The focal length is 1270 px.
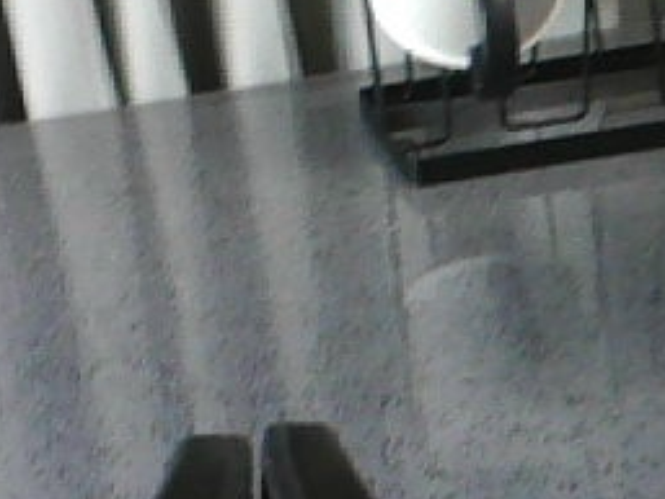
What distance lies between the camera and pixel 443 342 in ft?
1.51

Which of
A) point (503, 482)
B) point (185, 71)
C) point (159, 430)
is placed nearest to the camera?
point (503, 482)

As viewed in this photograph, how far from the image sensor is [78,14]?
0.77 meters

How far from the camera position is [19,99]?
0.81 metres

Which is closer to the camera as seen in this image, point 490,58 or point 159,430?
point 159,430

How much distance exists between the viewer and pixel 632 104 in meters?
0.67

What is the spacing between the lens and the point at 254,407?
0.43 meters

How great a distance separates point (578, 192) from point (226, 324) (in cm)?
18.0

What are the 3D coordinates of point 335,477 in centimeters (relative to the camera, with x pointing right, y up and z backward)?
(0.0, -1.8, -10.3)

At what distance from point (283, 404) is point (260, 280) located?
0.10 metres

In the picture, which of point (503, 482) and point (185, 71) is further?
point (185, 71)

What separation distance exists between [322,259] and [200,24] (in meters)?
0.32

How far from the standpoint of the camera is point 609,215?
54.6cm

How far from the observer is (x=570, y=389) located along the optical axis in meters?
0.42

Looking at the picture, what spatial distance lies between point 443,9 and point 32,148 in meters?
0.28

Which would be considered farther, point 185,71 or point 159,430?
point 185,71

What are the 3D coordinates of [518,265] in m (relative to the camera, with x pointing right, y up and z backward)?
(0.074, -0.006, -0.512)

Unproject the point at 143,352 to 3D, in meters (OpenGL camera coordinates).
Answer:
(-0.071, -0.039, -0.478)

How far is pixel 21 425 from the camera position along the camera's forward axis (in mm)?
437

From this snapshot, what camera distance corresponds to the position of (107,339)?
490 millimetres

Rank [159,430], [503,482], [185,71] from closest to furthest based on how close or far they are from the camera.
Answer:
[503,482], [159,430], [185,71]

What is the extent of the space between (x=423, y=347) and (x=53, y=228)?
0.739 feet

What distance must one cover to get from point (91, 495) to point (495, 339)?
153 millimetres
